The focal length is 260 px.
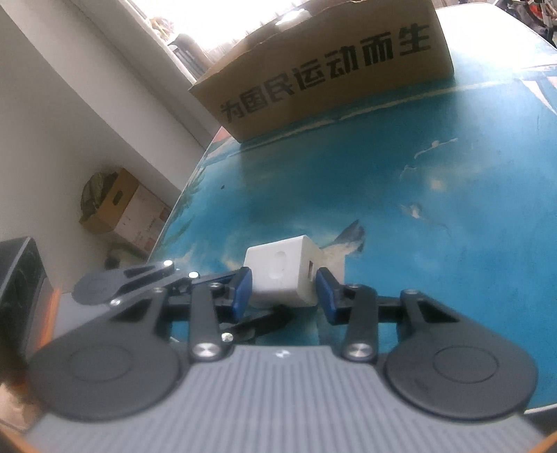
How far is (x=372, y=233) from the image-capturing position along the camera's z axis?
0.567 feet

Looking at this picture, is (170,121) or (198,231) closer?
(198,231)

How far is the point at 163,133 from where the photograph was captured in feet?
3.650

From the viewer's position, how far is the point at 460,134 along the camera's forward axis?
0.169 m

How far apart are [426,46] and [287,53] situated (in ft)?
0.479

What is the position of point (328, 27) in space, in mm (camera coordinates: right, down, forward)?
(40, -176, 200)

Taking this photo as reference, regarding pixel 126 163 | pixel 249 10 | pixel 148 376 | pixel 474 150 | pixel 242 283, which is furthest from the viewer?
pixel 249 10

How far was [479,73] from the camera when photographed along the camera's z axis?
0.188 metres

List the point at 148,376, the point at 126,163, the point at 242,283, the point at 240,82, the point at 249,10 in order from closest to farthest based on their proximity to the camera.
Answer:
the point at 148,376
the point at 242,283
the point at 240,82
the point at 126,163
the point at 249,10

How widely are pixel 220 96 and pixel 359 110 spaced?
0.176 metres

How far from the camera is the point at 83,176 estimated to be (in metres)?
1.180

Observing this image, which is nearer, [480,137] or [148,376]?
[148,376]

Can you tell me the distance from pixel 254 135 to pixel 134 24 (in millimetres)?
997

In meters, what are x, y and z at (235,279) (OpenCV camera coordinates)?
(-0.024, 0.032, 0.116)

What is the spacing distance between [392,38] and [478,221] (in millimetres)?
186

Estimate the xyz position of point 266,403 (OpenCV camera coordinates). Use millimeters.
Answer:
(-4, 36, 38)

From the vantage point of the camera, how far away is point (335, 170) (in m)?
0.232

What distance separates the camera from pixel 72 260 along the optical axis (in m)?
1.129

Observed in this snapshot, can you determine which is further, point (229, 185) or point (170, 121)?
point (170, 121)

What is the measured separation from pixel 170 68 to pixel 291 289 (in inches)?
46.04

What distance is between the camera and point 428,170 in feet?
0.564

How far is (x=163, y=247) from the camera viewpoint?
0.343 metres

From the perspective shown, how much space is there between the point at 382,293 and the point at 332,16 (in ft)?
0.777
